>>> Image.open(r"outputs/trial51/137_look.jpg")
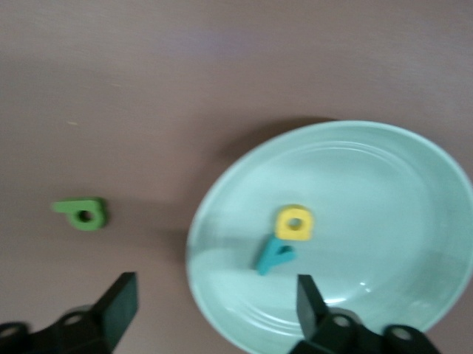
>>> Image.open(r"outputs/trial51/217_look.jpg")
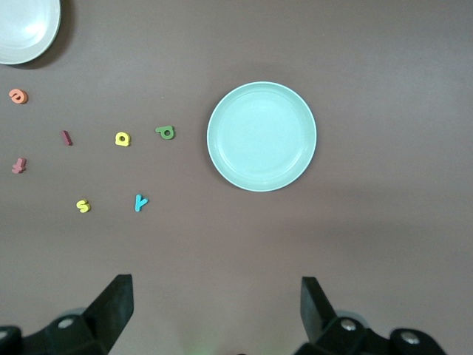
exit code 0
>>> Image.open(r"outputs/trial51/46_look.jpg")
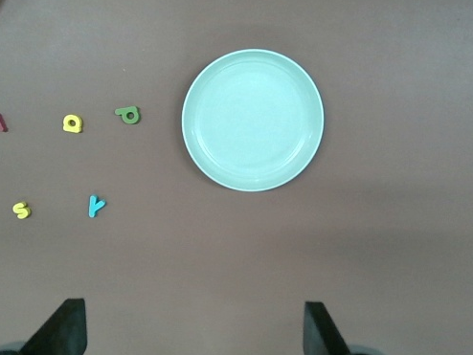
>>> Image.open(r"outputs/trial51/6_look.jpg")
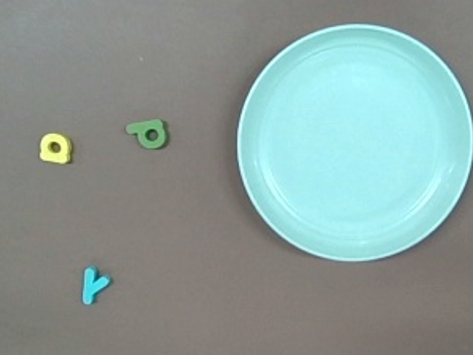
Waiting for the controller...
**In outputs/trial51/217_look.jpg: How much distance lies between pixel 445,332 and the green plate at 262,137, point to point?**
59.4cm.

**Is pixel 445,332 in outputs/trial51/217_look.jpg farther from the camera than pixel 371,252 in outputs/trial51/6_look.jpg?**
Yes.

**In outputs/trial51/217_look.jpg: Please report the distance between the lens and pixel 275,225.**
58.1cm.

